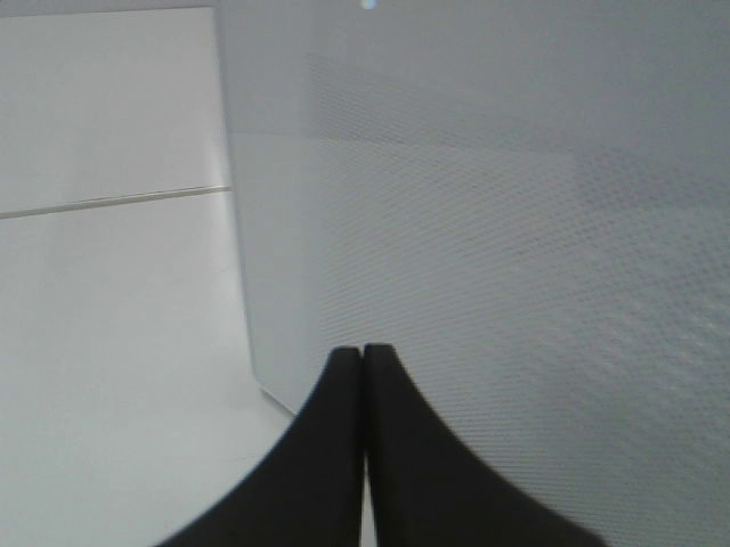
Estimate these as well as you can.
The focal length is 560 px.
Operator: How far is pixel (219, 319) from where the picture was taken? I need it in centimetres. Leave out the unit.
Robot: 38.4
Operator: Does pixel (185, 63) lie farther from the camera than pixel (663, 434)? (yes/no)
Robot: Yes
Operator: Checking: how far is pixel (200, 170) from my camera right now? I need it in centimetres. Leave out the unit.
Robot: 54.9
Operator: Checking: how far is pixel (66, 140) from my camera right now? I need it in centimetres. Leave out the unit.
Robot: 59.2
Operator: Pixel (219, 319) is how far from pixel (663, 434)? I need it in centimetres. Leave out the unit.
Robot: 29.1
